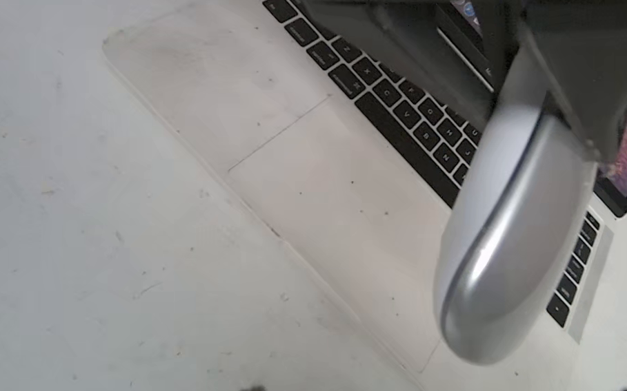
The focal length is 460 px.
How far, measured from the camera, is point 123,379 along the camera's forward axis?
214mm

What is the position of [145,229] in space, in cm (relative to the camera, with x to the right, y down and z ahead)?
(-7.0, 1.3, 23.6)

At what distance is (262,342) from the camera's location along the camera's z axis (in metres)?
0.233

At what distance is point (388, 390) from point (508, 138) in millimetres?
175

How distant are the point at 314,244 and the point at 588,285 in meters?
0.211

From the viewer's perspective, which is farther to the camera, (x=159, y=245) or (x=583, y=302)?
(x=583, y=302)

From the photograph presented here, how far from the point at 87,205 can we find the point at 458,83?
0.589ft

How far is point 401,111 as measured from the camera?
0.309m

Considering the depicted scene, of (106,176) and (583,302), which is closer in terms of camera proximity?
(106,176)

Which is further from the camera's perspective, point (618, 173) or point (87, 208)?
point (618, 173)

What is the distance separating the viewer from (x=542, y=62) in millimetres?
80

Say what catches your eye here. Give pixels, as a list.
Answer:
- smooth silver-grey oval mouse (500,255)

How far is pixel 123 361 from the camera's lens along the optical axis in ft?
0.708

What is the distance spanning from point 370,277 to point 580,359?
0.159 meters

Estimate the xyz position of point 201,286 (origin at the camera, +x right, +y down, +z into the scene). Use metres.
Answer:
(-0.046, 0.037, 0.234)

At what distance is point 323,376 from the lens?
0.772ft

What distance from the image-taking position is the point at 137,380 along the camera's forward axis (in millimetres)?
214

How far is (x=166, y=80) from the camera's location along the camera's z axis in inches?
10.42
